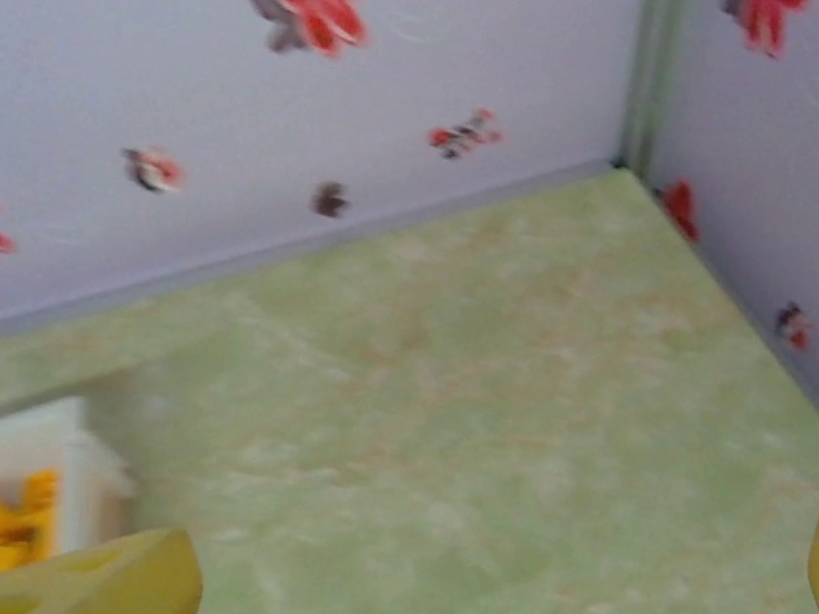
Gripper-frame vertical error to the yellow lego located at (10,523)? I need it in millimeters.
210 mm down

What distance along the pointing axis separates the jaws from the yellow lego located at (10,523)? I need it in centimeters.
~22.3 cm

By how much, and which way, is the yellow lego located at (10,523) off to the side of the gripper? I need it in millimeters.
305 mm left

